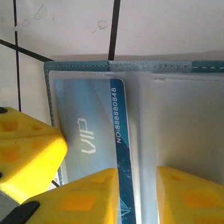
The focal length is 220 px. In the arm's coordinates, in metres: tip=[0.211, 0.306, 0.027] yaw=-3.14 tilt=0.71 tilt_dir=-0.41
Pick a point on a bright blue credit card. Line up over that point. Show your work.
Bright blue credit card: pixel (89, 124)
Spot straight below the gripper: (152, 167)
Offset right in the image ≈ -0.037 m
Offset up in the image ≈ 0.016 m
Image right, in the arm's axes = (cos(yaw), sin(yaw)) = (cos(-3.14), sin(-3.14)) = (-1.000, -0.002)
Image up, in the arm's axes = (-sin(yaw), cos(yaw)) = (0.002, -1.000)
Move = offset right × image right + offset up × image up = -0.037 × (-1.000, -0.002) + 0.016 × (0.002, -1.000) = (0.037, -0.016) m
New position = tip + move = (0.211, 0.306) + (0.037, -0.016) = (0.248, 0.290) m
Distance to move = √(0.037² + (-0.016)²) = 0.040 m
Lined up to begin with (within 0.02 m)? 0.040 ≥ 0.02, so no
